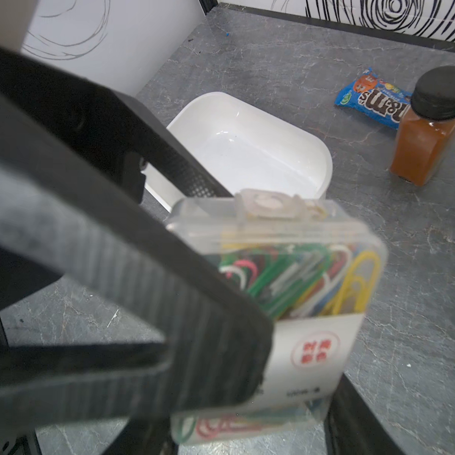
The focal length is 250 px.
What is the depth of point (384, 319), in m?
0.25
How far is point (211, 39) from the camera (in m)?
0.54
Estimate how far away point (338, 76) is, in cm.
38.4
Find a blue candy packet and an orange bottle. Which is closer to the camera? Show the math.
Blue candy packet: pixel (369, 95), depth ≈ 32.9 cm
Orange bottle: pixel (445, 89), depth ≈ 20.3 cm
Compare the depths: 20.3 < 32.9
Closer: orange bottle
